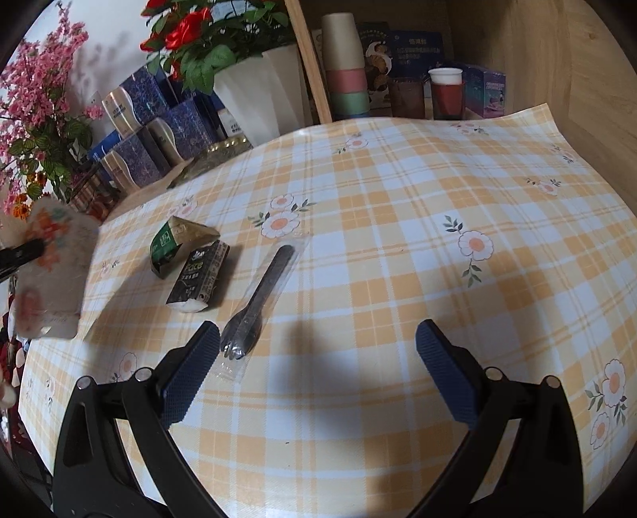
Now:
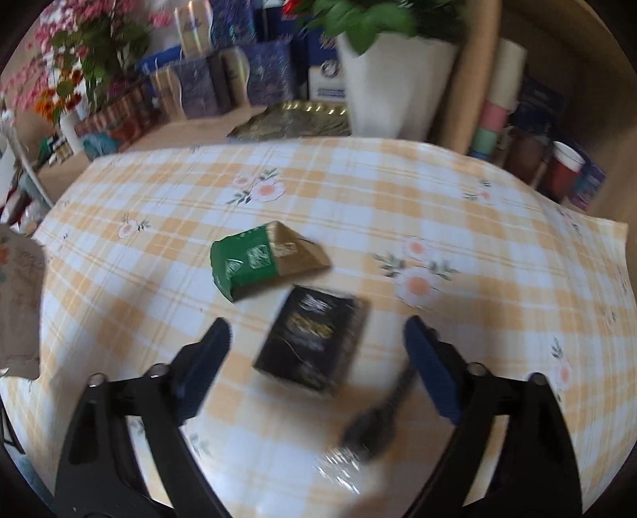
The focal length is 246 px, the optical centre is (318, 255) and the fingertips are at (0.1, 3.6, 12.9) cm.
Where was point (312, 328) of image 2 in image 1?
[194, 267]
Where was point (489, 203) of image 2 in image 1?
[359, 147]
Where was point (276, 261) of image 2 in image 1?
[174, 237]
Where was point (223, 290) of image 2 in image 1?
[154, 270]
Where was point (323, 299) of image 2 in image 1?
[203, 249]
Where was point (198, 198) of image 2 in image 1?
[146, 233]
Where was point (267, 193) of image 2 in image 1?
[186, 211]
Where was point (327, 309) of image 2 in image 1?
[204, 253]
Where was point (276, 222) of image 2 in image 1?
[173, 217]
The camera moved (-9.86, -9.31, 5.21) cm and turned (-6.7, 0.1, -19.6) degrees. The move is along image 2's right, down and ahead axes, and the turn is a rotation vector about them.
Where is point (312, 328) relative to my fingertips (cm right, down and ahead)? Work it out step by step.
Match in image 1: (194, 267)
Lens distortion: small
With the camera's turn undone = (194, 267) rotated by (6.7, -0.1, 19.6) degrees = (200, 196)
Parallax in y = 196 - 328 = -132 px
Pixels from centre = 196 - 255 = -59 px
Depth = (focal length * move down - pixels from centre * move ahead) / parallax = (246 * (-9.31) - (-59) * 5.21) / (-132) = (-2290.26 - (-307.39)) / (-132) = -1982.87 / (-132) = 15.0 cm
Right of the camera ≈ -0.4 cm
Down from the camera ≈ 4.6 cm
From the fingertips = (right, down, depth) - fingertips = (-0.4, 4.6, 15.0) - (0.1, 3.6, 12.9) = (-0.5, 1.0, 2.1) cm
Would the fingertips close on that exact spot? no
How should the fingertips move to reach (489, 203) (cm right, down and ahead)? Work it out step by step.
Match in image 1: (359, 147)
Lens distortion: too large to triangulate
Depth ≈ 24.1 cm
Right of the camera ≈ 20.7 cm
Down from the camera ≈ -6.3 cm
From the fingertips = (right, down, depth) - fingertips = (20.7, -6.3, 24.1) - (0.1, 3.6, 12.9) = (20.6, -9.9, 11.2) cm
Would the fingertips close on that exact spot? no
